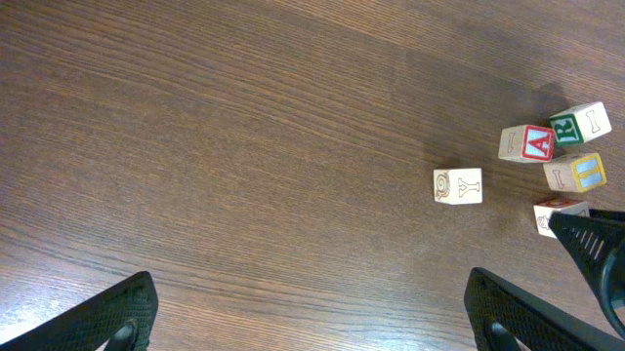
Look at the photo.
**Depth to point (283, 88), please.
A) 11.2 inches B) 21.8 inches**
A

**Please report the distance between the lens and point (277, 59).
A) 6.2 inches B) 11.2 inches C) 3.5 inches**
B

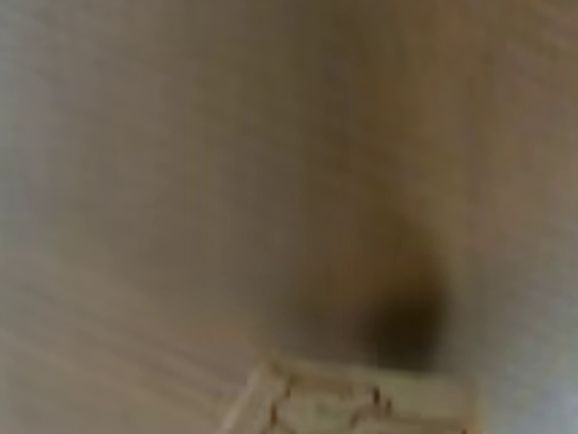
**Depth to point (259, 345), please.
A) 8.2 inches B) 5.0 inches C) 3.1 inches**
B

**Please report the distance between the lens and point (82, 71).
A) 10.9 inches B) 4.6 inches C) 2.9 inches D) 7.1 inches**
B

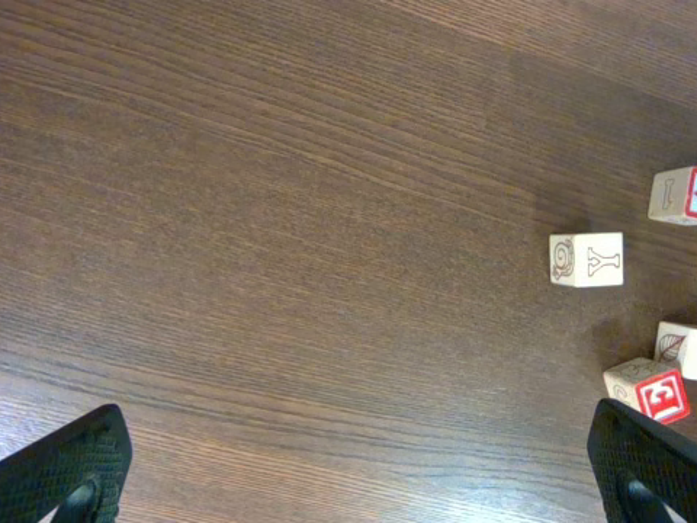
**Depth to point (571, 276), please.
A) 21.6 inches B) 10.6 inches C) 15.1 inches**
B

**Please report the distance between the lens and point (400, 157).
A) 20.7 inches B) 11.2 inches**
B

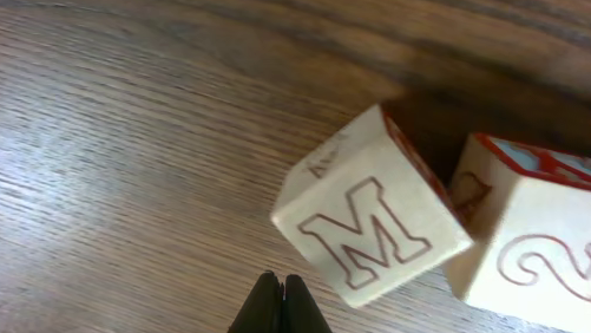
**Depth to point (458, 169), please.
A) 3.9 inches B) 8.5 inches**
A

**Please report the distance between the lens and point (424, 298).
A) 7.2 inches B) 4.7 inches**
B

